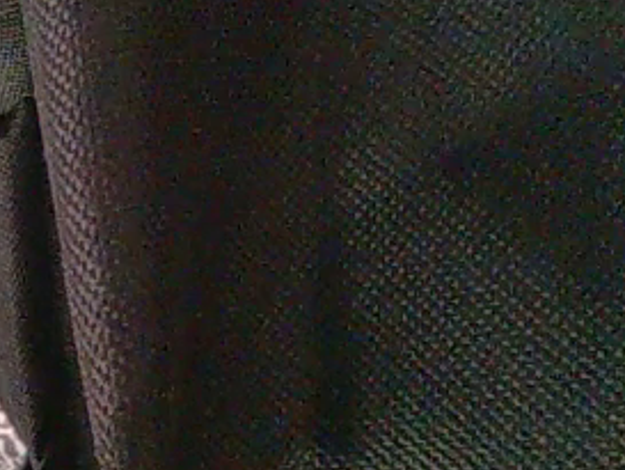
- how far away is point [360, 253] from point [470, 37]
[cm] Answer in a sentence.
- Point [470, 37] and point [360, 253] sit about 3.0 cm from each other.
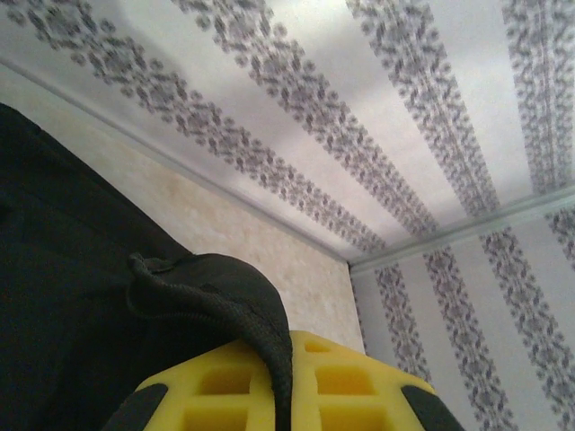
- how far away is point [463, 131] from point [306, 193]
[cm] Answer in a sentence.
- Point [306, 193] and point [463, 131] sit about 28.0 cm from each other.
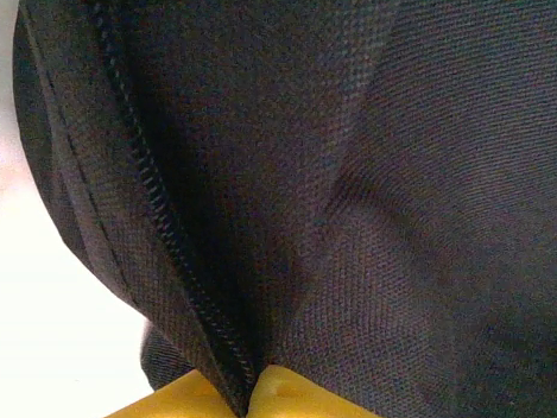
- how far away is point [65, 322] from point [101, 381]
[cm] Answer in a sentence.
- Point [101, 381] and point [65, 322] sit about 3.2 cm from each other.
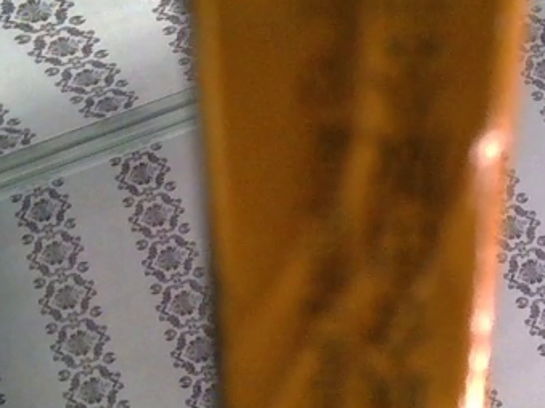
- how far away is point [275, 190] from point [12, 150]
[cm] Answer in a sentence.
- Point [12, 150] and point [275, 190] sit about 84.5 cm from each other.
